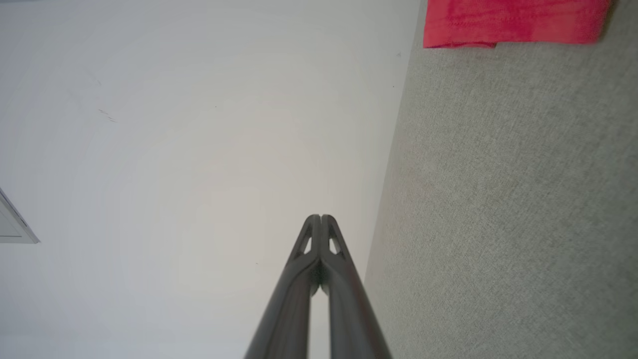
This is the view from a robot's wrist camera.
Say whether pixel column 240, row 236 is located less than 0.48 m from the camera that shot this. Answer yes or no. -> no
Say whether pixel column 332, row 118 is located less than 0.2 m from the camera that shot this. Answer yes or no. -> no
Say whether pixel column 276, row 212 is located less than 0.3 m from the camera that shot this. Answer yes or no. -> no
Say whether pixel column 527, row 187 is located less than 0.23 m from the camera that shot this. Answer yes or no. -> yes
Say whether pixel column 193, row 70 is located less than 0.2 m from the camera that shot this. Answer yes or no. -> no
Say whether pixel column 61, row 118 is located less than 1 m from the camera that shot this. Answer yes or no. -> yes
